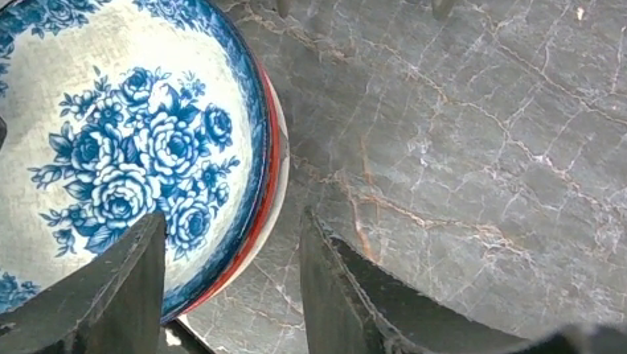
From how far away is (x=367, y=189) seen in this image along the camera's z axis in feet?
0.869

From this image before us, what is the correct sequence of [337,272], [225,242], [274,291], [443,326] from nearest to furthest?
[443,326] → [337,272] → [225,242] → [274,291]

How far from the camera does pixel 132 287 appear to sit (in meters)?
0.095

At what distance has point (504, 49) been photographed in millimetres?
270

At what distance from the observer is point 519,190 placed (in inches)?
10.43

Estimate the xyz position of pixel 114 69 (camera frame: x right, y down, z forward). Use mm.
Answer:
(-73, -40, 202)

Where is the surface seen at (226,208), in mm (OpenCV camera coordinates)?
(-30, 11, 195)

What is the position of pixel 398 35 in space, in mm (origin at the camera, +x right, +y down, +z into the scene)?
(39, -66, 271)

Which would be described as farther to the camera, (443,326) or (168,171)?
(168,171)

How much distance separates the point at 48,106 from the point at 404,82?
0.511 feet

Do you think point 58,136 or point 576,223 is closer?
point 58,136

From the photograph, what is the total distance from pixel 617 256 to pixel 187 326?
190mm

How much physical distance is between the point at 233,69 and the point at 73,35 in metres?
0.061

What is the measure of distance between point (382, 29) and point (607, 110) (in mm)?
104

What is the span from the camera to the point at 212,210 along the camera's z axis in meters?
0.200

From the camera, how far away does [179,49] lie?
196 millimetres

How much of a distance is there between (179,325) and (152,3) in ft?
0.487

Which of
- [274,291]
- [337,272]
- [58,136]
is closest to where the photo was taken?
[337,272]

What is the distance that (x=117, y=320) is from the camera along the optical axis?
82 millimetres

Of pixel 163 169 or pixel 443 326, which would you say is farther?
pixel 163 169

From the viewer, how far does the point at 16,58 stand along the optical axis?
0.190 m

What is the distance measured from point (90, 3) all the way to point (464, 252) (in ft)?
0.610

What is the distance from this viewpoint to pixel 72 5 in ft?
0.609
